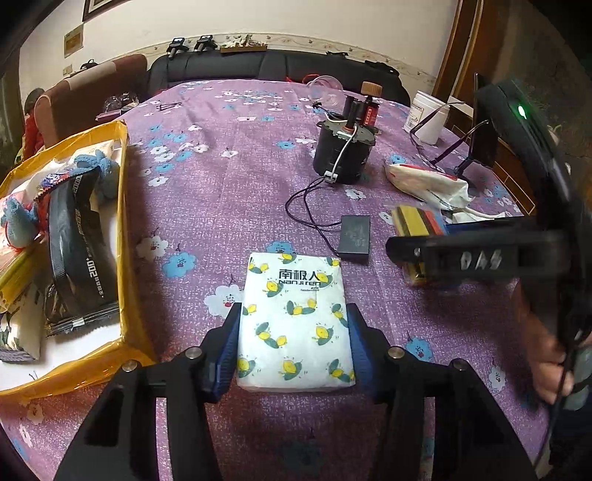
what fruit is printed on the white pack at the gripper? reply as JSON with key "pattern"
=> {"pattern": "lemons"}
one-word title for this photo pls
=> Tabletop
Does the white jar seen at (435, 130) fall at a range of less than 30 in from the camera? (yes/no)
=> Yes
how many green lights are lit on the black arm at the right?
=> just one
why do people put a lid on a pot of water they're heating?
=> so it boils faster
